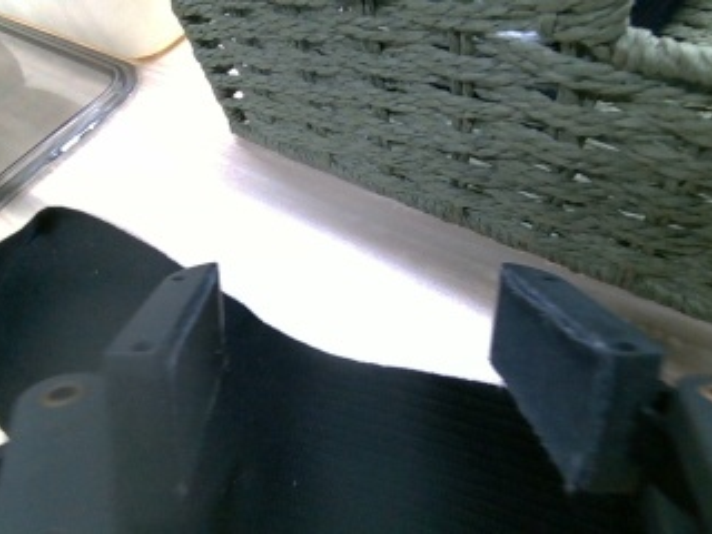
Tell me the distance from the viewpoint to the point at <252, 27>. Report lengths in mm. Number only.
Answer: 155
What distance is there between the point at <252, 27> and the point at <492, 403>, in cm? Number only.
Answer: 13.6
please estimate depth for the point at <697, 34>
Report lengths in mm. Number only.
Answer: 192
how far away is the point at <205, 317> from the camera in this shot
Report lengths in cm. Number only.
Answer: 8.2
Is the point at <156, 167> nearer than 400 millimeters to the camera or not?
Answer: Yes.
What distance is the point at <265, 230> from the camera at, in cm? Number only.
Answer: 18.3
